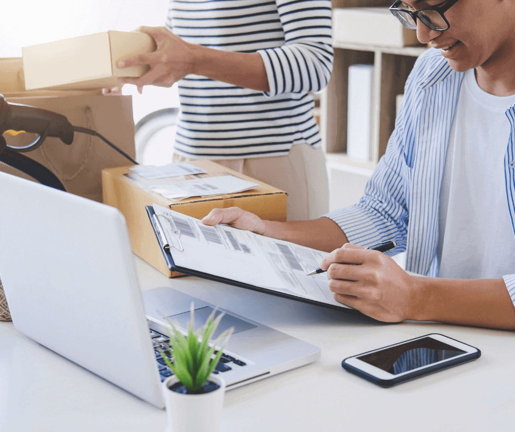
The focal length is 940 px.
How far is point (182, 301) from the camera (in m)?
1.150
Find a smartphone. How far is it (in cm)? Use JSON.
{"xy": [410, 359], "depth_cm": 99.9}
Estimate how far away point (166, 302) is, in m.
1.147
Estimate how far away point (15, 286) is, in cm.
104.0
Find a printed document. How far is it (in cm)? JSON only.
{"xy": [245, 256], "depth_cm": 114.1}
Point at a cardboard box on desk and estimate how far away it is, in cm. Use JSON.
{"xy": [195, 206], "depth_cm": 126.5}
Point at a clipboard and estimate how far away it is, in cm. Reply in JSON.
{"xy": [176, 248], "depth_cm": 108.9}
